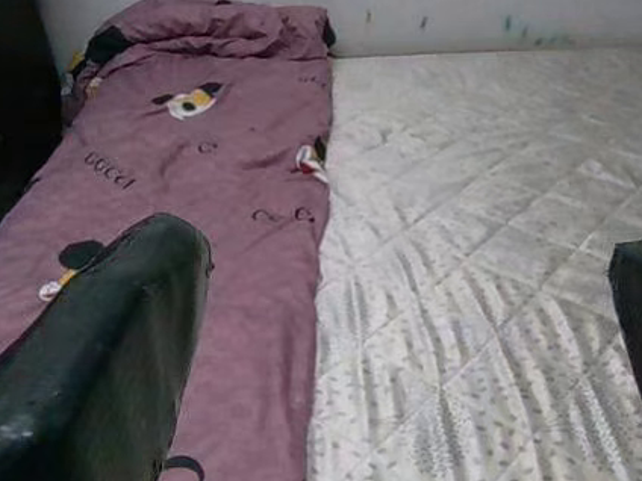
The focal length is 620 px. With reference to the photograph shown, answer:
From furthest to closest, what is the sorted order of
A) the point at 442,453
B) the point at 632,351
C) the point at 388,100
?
the point at 388,100, the point at 442,453, the point at 632,351

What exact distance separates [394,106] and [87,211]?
0.569m

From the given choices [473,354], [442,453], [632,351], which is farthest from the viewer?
[473,354]

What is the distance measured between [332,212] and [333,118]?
0.305 meters

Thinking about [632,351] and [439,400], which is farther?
[439,400]

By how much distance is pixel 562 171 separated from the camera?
90.7 cm

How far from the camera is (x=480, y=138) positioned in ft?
3.313

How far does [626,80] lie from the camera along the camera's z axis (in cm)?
118.8

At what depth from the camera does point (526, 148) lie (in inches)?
38.24

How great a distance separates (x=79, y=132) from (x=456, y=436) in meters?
0.800

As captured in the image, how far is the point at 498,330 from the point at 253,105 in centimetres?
63.0

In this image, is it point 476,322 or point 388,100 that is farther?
point 388,100

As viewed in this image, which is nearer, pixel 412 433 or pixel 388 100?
pixel 412 433

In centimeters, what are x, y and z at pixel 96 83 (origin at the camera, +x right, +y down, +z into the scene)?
(-44.8, -31.4, 125.7)

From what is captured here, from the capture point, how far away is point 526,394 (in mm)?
585

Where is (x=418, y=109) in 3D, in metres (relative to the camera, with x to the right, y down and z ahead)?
(0.179, -0.241, 1.118)

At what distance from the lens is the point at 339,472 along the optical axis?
0.535m

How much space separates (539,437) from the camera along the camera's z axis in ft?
1.790

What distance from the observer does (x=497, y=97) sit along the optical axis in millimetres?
1146

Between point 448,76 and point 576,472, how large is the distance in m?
0.903

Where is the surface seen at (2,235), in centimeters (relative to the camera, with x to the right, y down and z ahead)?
(-42.3, -0.8, 85.2)

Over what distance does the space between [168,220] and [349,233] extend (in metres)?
0.722

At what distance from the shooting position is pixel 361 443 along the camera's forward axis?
55.5cm
